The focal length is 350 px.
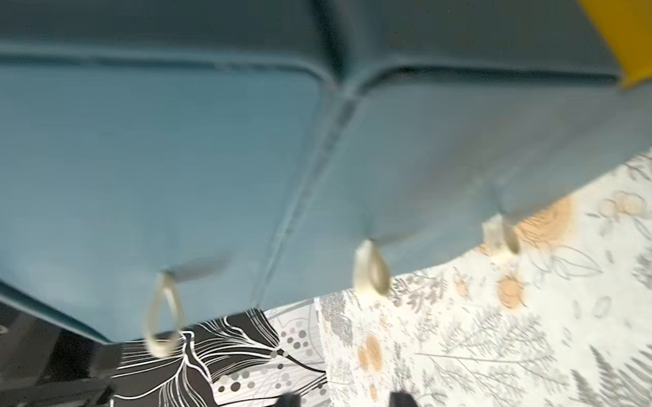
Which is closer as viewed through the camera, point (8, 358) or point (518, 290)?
point (8, 358)

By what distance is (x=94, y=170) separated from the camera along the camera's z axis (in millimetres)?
62

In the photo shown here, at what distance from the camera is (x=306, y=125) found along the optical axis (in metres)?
0.064

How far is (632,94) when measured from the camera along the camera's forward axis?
87mm

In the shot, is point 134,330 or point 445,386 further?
point 445,386

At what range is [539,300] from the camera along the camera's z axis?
197mm

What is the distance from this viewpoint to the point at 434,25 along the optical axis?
6.4cm

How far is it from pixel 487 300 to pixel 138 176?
0.765 ft

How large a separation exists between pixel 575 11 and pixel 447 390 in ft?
0.924

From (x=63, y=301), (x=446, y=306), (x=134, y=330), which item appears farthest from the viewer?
(x=446, y=306)

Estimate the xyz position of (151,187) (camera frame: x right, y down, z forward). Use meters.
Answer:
(-0.034, -0.003, 0.070)

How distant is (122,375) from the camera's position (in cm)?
57.4

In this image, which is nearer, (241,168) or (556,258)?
(241,168)

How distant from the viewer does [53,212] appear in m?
0.070

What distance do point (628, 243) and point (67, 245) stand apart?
208 millimetres

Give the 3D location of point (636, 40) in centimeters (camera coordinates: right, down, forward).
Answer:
(7.8, -3.8, 8.5)

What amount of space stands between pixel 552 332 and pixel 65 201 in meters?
0.226

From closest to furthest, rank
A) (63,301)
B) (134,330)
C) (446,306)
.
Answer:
(63,301), (134,330), (446,306)

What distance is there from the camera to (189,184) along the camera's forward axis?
72 mm

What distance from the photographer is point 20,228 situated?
0.236 feet

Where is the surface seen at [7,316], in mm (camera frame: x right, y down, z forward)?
(-150, 50, 172)

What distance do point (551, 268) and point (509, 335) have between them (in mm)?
57

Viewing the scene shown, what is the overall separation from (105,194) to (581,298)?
0.209 meters
